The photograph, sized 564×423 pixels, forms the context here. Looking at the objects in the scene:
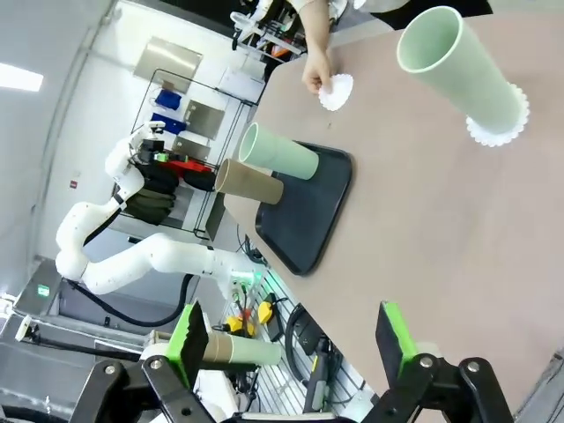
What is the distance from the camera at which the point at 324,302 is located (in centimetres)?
55.1

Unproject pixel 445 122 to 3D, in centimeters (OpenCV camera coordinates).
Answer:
(23.4, -14.7, 40.8)

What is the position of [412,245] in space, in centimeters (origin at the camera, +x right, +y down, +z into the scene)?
(17.7, 3.0, 41.5)

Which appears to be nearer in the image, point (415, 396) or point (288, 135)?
point (415, 396)

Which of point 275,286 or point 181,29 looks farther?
point 181,29

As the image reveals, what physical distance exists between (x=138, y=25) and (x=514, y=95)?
4.647m

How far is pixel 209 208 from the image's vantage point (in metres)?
4.512

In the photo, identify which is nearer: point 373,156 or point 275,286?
point 373,156

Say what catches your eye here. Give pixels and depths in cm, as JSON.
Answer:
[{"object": "coaster", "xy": [335, 91], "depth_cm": 70.5}]

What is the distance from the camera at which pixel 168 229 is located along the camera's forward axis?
4228 mm

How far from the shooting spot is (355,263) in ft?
1.670

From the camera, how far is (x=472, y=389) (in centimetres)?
7.6

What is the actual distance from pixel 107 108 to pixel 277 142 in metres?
4.118

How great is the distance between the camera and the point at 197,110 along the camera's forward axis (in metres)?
4.058

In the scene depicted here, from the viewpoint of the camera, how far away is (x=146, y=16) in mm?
3428

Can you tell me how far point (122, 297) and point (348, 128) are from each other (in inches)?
192.41

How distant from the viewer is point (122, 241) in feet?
12.301

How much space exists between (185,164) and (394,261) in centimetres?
392.4
